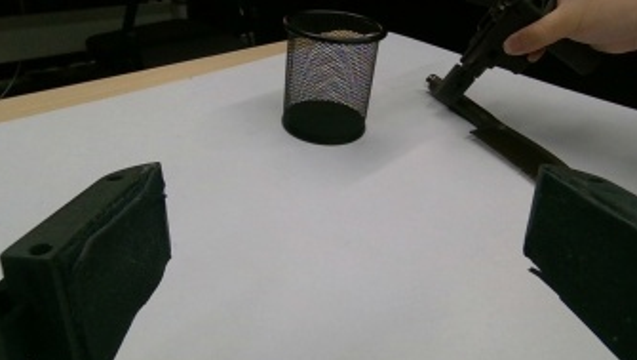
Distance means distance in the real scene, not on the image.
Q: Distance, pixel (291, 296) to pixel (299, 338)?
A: 2.8 centimeters
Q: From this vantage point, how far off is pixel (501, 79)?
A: 58.2 centimeters
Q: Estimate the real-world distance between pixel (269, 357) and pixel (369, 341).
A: 5.3 centimeters
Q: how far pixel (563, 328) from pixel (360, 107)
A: 22.9 centimeters
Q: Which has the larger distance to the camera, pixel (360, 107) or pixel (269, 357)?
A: pixel (360, 107)
